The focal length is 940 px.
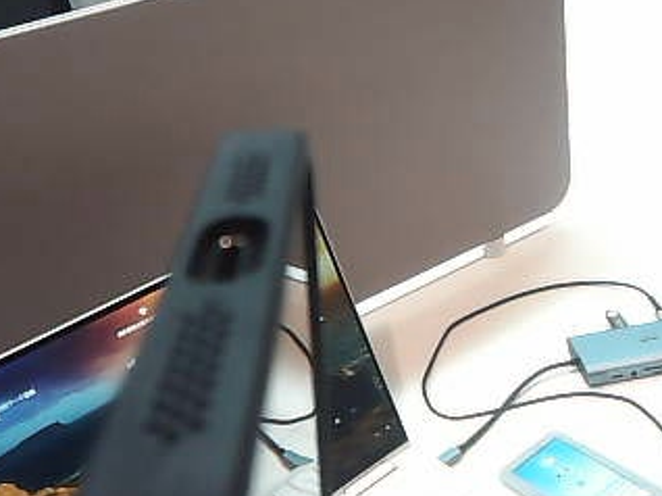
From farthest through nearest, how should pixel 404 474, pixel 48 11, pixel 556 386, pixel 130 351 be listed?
pixel 48 11
pixel 556 386
pixel 404 474
pixel 130 351

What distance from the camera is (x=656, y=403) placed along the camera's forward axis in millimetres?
734

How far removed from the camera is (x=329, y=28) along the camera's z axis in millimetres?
753

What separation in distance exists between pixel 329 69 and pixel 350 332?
21.8 centimetres

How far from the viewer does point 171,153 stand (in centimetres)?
72.2

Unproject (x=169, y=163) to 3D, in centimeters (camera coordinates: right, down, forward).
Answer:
(-12.3, -6.5, 72.4)

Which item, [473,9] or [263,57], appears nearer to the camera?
[263,57]

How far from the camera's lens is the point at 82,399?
602 millimetres

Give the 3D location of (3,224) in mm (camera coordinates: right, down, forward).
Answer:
(-231, -17, 674)

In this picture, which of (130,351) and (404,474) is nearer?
(130,351)

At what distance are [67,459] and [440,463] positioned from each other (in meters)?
0.27

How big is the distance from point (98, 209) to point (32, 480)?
0.21m

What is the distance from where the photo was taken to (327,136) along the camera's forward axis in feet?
2.59

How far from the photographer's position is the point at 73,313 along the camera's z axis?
0.73m

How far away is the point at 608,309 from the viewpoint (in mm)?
848

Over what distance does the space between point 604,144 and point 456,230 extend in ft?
1.11

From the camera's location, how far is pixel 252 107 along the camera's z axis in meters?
0.74

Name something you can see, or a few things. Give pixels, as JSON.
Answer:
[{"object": "black phone", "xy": [184, 419]}]
